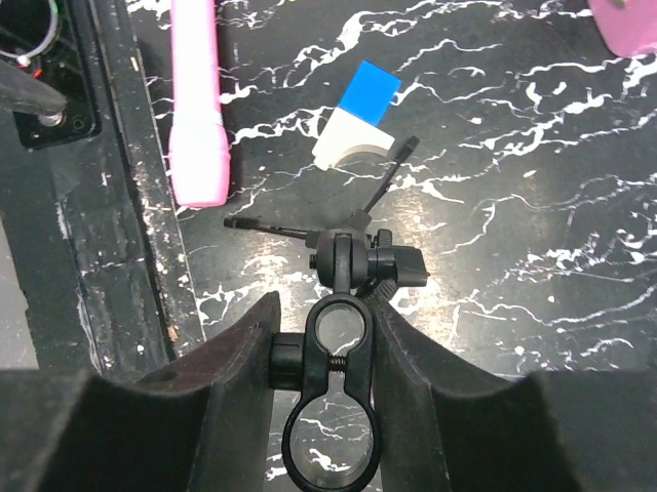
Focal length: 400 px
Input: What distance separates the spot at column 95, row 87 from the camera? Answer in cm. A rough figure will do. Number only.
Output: 34
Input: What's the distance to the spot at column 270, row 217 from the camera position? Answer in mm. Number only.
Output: 334
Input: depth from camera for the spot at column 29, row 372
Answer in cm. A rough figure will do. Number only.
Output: 3
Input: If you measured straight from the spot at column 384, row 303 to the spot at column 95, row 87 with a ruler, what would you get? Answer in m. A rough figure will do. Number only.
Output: 0.34
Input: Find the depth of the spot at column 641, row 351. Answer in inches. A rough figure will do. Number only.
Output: 13
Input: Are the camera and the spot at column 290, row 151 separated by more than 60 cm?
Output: No.
